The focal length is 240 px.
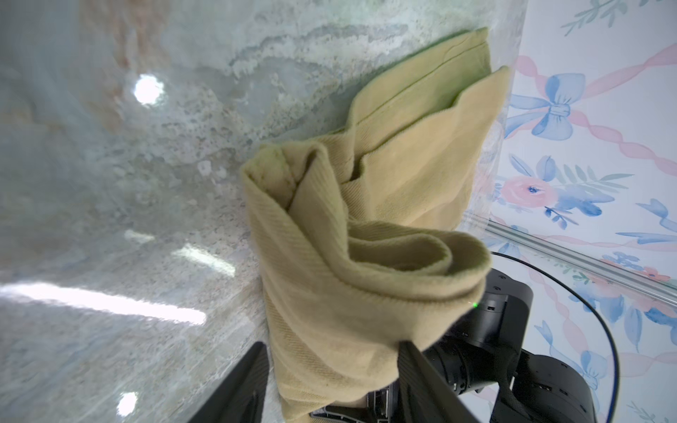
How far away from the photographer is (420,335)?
91 millimetres

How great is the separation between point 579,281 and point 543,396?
2.376 ft

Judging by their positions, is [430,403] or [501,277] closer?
[430,403]

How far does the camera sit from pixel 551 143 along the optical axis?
1.555ft

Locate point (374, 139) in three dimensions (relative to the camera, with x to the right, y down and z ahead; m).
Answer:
(0.028, -0.049, 0.162)

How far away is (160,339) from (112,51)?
0.374 ft

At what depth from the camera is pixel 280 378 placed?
6.77 inches

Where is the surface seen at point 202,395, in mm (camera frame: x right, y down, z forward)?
(-81, 105, 147)

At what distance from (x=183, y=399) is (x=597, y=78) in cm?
60.5

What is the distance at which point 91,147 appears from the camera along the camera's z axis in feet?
0.252

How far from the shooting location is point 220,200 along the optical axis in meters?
0.113

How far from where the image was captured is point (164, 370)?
123mm

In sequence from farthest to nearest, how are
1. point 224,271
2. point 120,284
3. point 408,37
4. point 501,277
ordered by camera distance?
1. point 501,277
2. point 408,37
3. point 224,271
4. point 120,284

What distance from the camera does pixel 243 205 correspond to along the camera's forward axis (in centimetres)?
12.2

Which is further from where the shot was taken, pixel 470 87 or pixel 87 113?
pixel 470 87

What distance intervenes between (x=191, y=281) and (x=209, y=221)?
0.099ft

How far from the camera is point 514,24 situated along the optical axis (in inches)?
12.16

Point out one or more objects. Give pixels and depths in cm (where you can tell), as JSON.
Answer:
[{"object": "long pants", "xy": [347, 256]}, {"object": "tabletop", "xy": [146, 183], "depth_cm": 9.0}]
